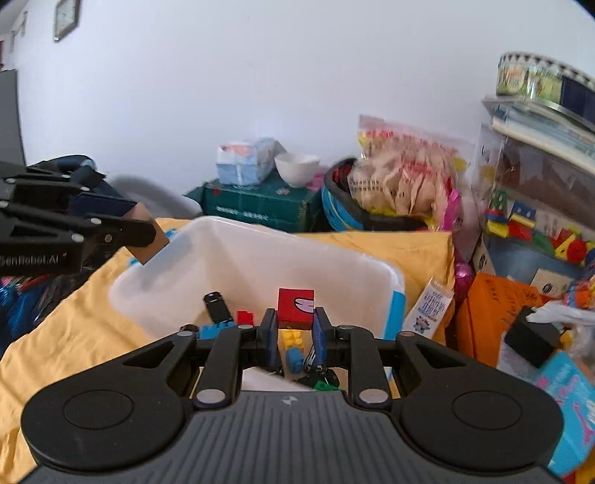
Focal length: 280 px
depth from camera for the red block seen at (295, 309)
Answer in inches.
5.7 inches
How do the point at (283, 217) and the point at (129, 162) compare, which is closer to the camera?
The point at (283, 217)
What distance is the white plastic bin seen at (334, 260) from the camera at? Answer in inches.
12.2 inches
Where in the image can you see a green box?
(260, 205)
Locate the wall with one point.
(260, 75)
